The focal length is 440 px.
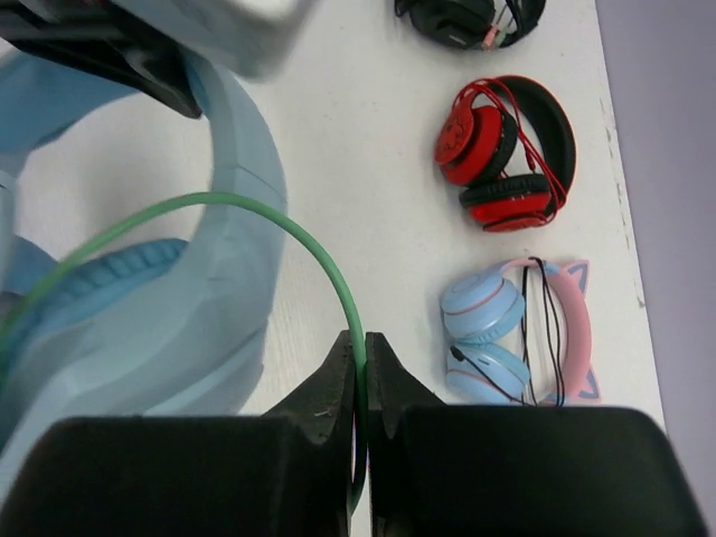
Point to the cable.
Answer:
(280, 217)

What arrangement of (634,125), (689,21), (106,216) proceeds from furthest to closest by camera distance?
(634,125)
(689,21)
(106,216)

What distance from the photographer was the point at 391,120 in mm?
479

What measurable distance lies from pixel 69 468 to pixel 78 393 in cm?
9.2

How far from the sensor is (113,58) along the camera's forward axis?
0.553 ft

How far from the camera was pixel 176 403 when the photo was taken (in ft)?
0.445

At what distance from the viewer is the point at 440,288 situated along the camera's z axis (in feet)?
1.604

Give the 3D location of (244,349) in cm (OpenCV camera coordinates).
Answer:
(-4.2, 2.8, 15.7)

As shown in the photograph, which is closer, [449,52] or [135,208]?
[135,208]

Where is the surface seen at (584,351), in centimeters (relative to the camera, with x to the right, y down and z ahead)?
(26.1, 9.5, 51.7)

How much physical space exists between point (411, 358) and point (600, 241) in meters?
0.305

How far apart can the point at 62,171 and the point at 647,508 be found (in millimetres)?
452

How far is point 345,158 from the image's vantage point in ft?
1.507

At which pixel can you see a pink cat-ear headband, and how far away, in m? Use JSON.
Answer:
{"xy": [576, 332], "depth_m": 0.523}

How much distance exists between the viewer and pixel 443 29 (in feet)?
1.507

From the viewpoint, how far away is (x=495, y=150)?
0.423m

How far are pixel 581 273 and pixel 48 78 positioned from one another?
532 mm

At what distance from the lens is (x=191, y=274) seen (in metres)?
0.132

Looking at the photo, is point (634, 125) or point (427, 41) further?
point (634, 125)
